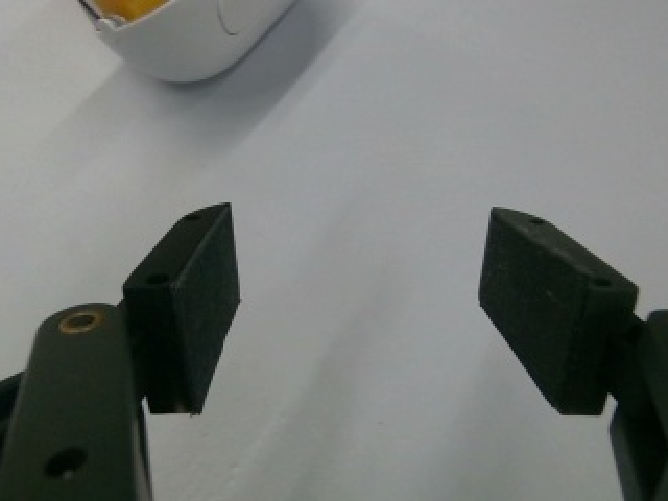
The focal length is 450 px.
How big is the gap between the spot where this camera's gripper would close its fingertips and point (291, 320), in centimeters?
8.6

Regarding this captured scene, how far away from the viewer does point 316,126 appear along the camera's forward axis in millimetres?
224

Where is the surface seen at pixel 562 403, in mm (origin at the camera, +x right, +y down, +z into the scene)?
(42, 28, 83)

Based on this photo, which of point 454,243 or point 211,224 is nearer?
point 211,224

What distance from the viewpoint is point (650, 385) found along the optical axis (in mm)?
66

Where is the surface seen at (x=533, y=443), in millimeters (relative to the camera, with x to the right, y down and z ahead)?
(72, 70, 163)

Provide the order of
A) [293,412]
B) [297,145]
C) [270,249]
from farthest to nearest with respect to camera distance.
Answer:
[297,145], [270,249], [293,412]

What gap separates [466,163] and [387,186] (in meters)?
0.040

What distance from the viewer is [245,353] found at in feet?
0.586

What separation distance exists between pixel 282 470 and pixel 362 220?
0.346ft

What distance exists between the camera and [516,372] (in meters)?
0.174

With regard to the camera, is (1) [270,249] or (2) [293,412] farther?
(1) [270,249]

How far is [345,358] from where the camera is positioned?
0.177 meters

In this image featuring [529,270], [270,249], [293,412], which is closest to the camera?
[529,270]

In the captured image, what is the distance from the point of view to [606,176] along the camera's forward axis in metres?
0.210

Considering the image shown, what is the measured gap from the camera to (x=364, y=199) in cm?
20.6

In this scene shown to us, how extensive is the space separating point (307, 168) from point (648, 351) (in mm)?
165

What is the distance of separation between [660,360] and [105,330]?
0.084m

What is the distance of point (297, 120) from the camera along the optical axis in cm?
22.6

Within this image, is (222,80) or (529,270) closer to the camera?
(529,270)

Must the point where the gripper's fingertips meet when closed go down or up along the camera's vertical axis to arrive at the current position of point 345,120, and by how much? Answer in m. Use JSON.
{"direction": "up", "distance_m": 0.060}

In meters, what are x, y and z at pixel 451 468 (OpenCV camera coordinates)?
(0.042, 0.077, 0.160)

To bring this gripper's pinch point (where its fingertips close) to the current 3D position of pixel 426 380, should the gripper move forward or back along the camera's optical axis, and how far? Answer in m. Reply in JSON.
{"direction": "forward", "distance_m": 0.065}

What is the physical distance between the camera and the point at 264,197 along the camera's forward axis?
208 millimetres

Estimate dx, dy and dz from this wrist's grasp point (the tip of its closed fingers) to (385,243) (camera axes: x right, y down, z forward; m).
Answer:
(0.018, 0.001, 0.090)

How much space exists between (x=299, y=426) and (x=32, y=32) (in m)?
0.267

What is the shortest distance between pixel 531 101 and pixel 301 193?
12.6cm
